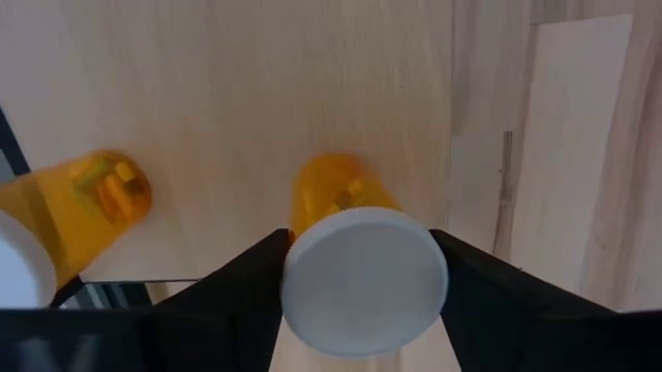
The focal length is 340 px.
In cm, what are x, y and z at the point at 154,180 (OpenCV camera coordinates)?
(-8.3, -0.4, 15.5)

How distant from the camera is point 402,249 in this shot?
0.271 feet

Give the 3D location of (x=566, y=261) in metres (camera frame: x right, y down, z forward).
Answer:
(0.147, 0.046, 0.209)

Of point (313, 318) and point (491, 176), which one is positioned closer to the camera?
point (313, 318)

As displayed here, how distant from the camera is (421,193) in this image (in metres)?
0.147

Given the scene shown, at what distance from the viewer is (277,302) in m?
0.086

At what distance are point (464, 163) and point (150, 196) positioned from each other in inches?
6.47

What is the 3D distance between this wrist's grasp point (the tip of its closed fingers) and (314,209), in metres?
0.020

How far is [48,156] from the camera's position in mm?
154

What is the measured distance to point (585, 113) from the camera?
0.173 m

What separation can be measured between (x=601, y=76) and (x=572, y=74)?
14 millimetres

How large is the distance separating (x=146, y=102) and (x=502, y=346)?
152 millimetres

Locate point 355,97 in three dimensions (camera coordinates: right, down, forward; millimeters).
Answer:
(9, -37, 134)

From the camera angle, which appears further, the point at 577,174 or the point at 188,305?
the point at 577,174

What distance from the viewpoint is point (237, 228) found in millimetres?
161

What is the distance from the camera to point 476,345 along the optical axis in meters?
0.078

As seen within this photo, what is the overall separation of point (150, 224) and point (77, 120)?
0.056 meters

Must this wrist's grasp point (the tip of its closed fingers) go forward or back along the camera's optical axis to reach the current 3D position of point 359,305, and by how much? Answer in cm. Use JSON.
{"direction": "back", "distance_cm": 2.3}

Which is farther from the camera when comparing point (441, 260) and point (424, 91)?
point (424, 91)

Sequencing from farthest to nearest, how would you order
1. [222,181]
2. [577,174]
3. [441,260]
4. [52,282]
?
[577,174]
[222,181]
[52,282]
[441,260]

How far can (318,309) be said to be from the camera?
8.7cm

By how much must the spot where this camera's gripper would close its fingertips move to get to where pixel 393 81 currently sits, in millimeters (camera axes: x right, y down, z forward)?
(13, -61, 21)

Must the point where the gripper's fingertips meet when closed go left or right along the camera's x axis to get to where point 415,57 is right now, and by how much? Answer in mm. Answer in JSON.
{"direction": "right", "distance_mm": 21}

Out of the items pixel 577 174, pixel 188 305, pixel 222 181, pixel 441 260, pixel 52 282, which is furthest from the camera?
pixel 577 174

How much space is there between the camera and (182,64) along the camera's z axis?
0.134 metres

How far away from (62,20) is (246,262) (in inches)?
5.17
